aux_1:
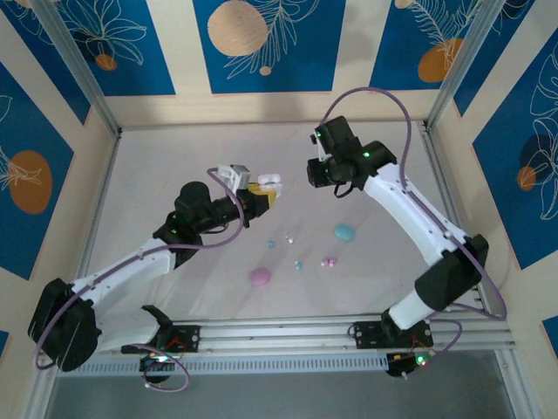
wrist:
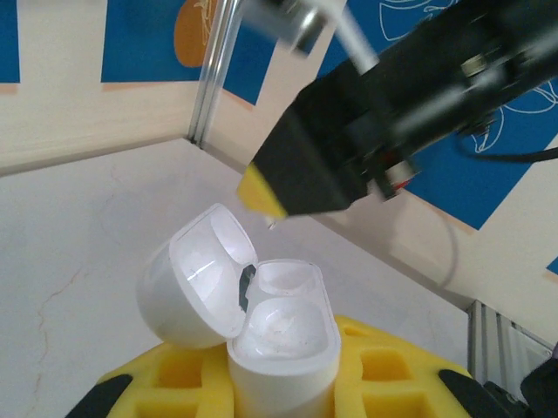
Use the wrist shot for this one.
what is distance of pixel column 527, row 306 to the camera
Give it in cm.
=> Approx. 63.4 centimeters
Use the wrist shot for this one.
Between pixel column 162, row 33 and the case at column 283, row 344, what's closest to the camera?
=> The case at column 283, row 344
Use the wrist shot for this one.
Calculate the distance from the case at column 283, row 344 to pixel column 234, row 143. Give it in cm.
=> Approx. 80.9 centimeters
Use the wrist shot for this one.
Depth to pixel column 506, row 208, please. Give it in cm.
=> Approx. 60.2 centimeters
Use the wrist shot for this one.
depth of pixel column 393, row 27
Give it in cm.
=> Approx. 60.2 centimeters
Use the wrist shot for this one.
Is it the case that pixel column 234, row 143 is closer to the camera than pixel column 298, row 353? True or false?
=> False
